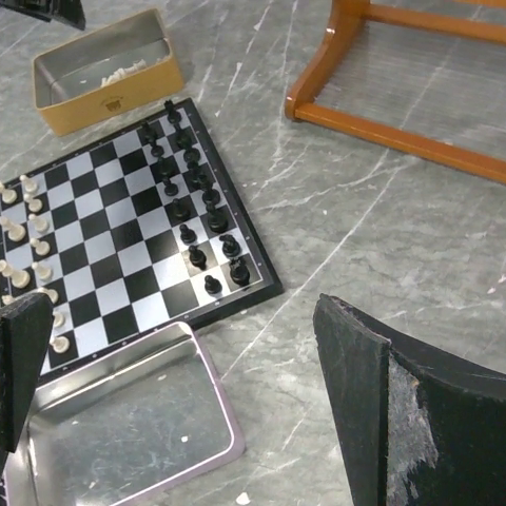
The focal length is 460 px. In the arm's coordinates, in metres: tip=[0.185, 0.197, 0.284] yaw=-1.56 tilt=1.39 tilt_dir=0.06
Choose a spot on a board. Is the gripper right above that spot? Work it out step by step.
Board: at (127, 281)
Going straight down, the gripper lands at: (279, 430)
Offset right in the picture: about -0.140 m
Offset up in the picture: about 0.146 m
Picture right, in the arm's axes = (cos(yaw), sin(yaw)) = (cos(-1.56), sin(-1.56)) = (0.011, -1.000)
Picture up, in the arm's axes = (-sin(yaw), cos(yaw)) = (1.000, 0.011)
Move = offset right * picture right + offset up * picture up = -0.140 * (0.011, -1.000) + 0.146 * (1.000, 0.011) = (0.144, 0.142) m
Goal = tip + move = (0.185, 0.197) + (0.144, 0.142) = (0.329, 0.339) m
Distance to move = sqrt(0.144^2 + 0.142^2) = 0.202 m
Lined up (within 0.02 m)? 0.202 >= 0.02, so no
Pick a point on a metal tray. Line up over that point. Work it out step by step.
Metal tray: at (133, 427)
Going straight down, the gripper lands at: (279, 430)
Offset right in the picture: about -0.130 m
Offset up in the picture: about 0.007 m
Picture right, in the arm's axes = (cos(yaw), sin(yaw)) = (cos(-1.56), sin(-1.56)) = (0.011, -1.000)
Picture up, in the arm's axes = (-sin(yaw), cos(yaw)) = (1.000, 0.011)
Move = offset right * picture right + offset up * picture up = -0.130 * (0.011, -1.000) + 0.007 * (1.000, 0.011) = (0.006, 0.130) m
Goal = tip + move = (0.185, 0.197) + (0.006, 0.130) = (0.191, 0.327) m
Distance to move = sqrt(0.006^2 + 0.130^2) = 0.130 m
Already lined up (within 0.02 m)? 0.130 >= 0.02, so no
